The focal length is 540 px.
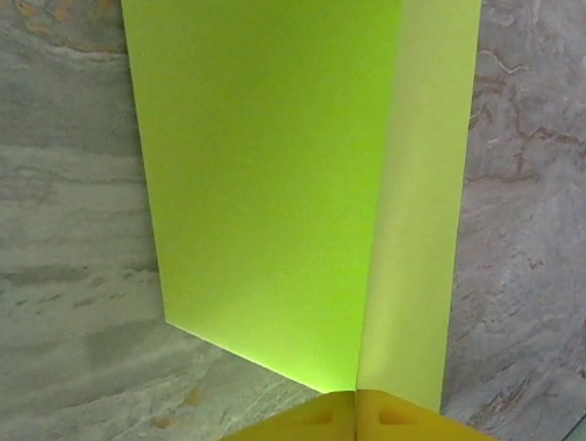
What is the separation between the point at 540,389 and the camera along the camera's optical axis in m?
0.256

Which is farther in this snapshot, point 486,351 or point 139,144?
point 486,351

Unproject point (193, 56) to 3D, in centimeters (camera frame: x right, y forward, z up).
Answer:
(-1.4, 7.8, 2.4)

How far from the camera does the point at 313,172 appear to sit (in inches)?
2.91

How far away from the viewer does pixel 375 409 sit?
8.0 cm

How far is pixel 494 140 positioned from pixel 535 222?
5.3 centimetres

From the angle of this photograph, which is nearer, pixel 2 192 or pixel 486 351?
pixel 2 192

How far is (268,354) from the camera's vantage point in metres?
0.090

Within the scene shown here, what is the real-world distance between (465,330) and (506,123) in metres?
0.074

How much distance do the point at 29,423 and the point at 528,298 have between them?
0.185 m

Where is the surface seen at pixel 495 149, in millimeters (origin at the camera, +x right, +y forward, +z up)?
(64, 164, 23)

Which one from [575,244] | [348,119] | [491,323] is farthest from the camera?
[575,244]

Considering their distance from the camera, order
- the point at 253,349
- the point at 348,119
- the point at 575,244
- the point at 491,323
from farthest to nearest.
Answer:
1. the point at 575,244
2. the point at 491,323
3. the point at 253,349
4. the point at 348,119

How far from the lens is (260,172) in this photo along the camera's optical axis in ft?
0.259

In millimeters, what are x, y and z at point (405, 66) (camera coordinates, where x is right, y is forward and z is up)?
(14, 65, 19)

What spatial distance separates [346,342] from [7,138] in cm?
5.8

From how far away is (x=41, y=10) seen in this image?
0.079 m

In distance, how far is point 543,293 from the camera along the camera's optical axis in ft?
0.730

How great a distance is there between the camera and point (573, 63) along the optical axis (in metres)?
0.179

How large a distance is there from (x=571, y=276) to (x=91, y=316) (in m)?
0.217

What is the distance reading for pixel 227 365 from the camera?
4.77 inches

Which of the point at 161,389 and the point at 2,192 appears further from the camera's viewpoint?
the point at 161,389
